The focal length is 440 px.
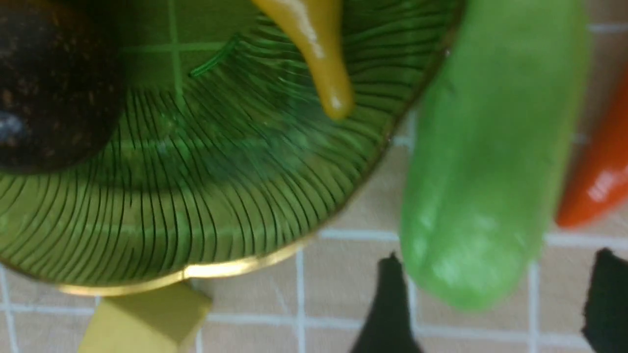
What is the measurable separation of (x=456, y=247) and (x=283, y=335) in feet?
0.319

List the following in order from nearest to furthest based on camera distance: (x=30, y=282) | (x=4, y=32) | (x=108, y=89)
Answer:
1. (x=4, y=32)
2. (x=108, y=89)
3. (x=30, y=282)

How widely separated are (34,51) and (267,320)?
0.139 meters

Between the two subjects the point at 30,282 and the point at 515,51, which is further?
the point at 30,282

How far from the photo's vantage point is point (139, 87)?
0.197 meters

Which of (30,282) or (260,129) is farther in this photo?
(30,282)

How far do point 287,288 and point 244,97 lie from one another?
8.7 centimetres

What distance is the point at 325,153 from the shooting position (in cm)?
17.4

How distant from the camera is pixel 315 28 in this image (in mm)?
154

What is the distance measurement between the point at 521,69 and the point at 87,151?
149mm

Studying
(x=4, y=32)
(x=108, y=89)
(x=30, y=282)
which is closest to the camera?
(x=4, y=32)

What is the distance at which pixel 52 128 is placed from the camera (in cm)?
14.4

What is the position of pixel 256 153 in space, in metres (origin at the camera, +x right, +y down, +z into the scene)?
(-0.029, -0.013, 0.189)

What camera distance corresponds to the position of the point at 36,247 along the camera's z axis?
0.176 meters

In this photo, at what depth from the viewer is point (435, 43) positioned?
14.6 centimetres

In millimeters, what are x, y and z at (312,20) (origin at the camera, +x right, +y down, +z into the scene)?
(-4, -56, 153)

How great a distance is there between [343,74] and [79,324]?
0.574 feet

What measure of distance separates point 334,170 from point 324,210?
0.017 metres

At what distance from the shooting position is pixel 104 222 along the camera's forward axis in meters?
0.188

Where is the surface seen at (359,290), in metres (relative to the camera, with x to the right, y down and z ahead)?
(0.016, 0.047, 0.198)

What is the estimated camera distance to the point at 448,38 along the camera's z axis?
144 millimetres

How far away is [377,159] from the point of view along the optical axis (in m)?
0.153

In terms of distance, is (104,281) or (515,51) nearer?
(515,51)
